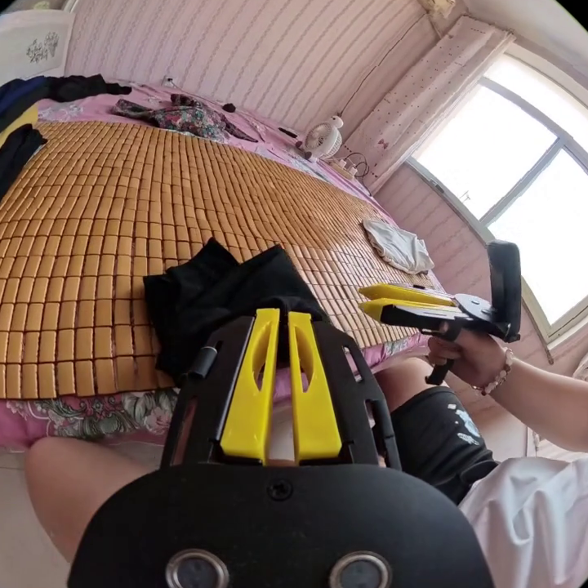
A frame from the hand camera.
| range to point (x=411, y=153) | 1.75 meters |
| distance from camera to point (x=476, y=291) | 1.49 meters |
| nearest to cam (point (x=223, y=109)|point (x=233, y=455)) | Point (x=233, y=455) |
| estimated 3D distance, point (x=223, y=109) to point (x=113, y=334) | 1.68 meters |
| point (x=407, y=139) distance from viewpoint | 1.62 meters |
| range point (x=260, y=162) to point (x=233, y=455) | 0.99 meters |
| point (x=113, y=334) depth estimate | 0.23 meters |
